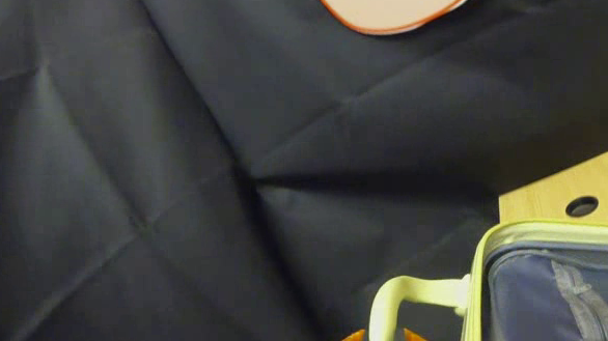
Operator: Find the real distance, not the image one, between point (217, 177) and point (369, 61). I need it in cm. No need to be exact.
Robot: 36 centimetres
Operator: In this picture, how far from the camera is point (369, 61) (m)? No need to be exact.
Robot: 0.53 metres
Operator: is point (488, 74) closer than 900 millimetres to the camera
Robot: yep
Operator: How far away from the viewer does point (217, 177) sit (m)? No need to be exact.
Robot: 0.61 metres
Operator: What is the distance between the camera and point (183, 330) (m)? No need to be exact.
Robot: 0.44 metres
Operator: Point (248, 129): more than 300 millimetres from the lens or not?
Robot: yep
